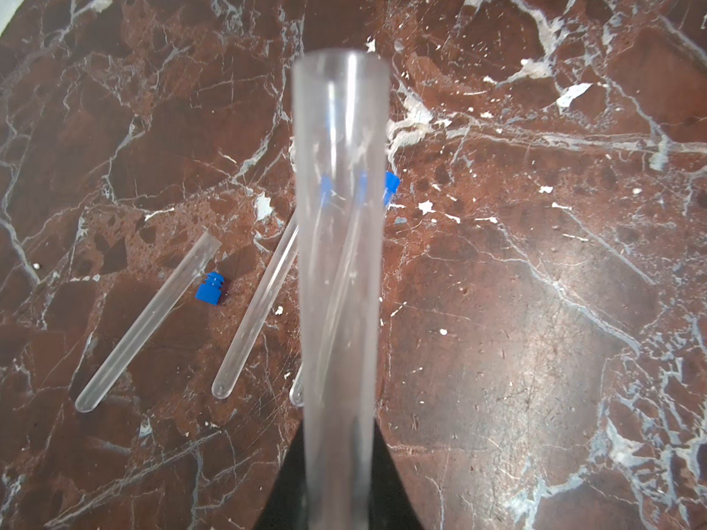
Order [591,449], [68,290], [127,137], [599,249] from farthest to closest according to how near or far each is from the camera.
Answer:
[127,137] → [68,290] → [599,249] → [591,449]

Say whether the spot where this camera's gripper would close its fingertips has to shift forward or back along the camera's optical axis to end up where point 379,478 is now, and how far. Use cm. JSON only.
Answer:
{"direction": "back", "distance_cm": 3.0}

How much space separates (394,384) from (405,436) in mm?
29

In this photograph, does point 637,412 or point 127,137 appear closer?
point 637,412

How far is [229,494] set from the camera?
0.193m

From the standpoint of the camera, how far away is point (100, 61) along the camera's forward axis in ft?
0.918

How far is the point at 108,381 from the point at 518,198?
12.70 inches

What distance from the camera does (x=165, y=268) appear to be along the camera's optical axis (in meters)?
0.229

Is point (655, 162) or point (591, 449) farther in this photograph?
point (655, 162)

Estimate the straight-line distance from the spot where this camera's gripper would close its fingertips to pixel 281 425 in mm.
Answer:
123

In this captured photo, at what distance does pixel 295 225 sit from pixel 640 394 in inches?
9.36

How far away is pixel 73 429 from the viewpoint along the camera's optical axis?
21.0 centimetres

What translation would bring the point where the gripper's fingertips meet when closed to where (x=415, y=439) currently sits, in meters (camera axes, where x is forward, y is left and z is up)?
(0.094, -0.043, -0.053)

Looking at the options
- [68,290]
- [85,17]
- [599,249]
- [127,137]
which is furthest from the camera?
[85,17]

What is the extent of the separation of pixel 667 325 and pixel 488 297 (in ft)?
0.337

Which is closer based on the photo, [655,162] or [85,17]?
[655,162]

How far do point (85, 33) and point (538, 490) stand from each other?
52.7 centimetres

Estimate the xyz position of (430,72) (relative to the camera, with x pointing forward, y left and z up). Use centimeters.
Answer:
(24.1, -6.1, 14.5)

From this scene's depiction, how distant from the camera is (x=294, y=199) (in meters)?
0.230

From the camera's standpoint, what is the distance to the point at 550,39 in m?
0.237

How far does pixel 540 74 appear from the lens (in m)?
0.231

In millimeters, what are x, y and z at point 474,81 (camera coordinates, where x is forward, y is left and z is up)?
(236, -94, 134)

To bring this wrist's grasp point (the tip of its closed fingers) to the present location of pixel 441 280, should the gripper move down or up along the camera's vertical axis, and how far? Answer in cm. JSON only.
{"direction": "up", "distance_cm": 4.0}

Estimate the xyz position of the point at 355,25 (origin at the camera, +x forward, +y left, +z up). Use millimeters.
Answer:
(258, -1, 195)

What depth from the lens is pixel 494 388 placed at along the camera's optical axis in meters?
0.192

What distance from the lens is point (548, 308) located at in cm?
19.8

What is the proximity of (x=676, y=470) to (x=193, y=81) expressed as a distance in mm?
428
